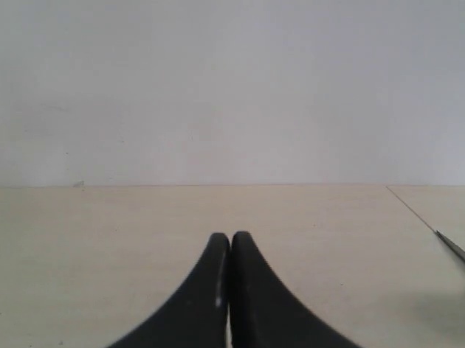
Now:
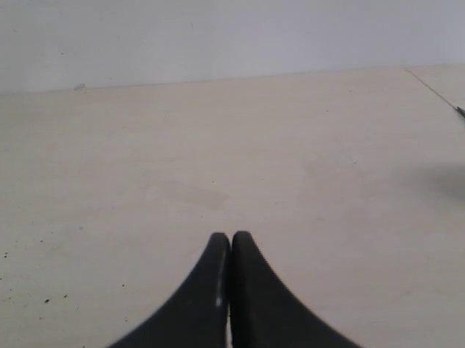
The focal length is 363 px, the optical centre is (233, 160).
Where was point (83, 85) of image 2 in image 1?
[82, 182]
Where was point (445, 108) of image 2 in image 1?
[425, 230]
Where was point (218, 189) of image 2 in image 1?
hidden
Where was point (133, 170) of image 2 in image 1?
[120, 277]
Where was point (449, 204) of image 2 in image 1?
[433, 336]
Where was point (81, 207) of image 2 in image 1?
[62, 316]
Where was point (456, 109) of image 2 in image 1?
[435, 233]
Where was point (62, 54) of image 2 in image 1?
[67, 153]
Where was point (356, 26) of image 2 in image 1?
[340, 147]
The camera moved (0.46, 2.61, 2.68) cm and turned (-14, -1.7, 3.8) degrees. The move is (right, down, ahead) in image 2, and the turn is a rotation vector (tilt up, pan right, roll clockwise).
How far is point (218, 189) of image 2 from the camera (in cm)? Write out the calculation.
Match in image 1: hidden, so can't triangulate
Estimated depth ≈ 41.0 cm
